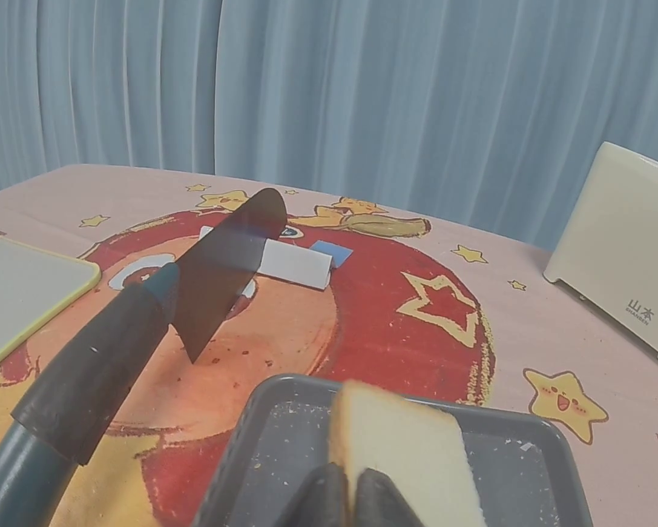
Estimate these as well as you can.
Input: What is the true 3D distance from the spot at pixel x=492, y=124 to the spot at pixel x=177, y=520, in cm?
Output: 91cm
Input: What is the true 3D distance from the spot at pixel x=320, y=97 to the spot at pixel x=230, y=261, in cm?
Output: 85cm
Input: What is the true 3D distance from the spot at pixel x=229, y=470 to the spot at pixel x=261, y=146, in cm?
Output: 101cm
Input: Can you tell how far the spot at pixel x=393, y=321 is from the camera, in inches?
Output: 8in
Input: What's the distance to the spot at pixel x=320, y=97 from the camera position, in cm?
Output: 88cm
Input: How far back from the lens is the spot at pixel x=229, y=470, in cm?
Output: 10cm
